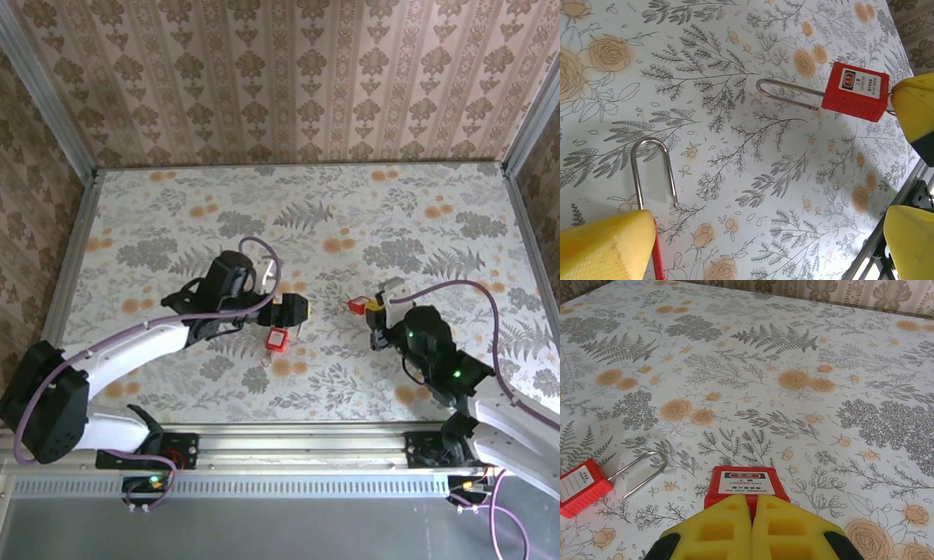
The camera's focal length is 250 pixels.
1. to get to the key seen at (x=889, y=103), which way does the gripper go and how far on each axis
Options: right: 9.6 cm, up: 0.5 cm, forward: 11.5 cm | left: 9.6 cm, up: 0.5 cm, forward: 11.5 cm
right: 9.6 cm, up: 0.5 cm, forward: 11.5 cm
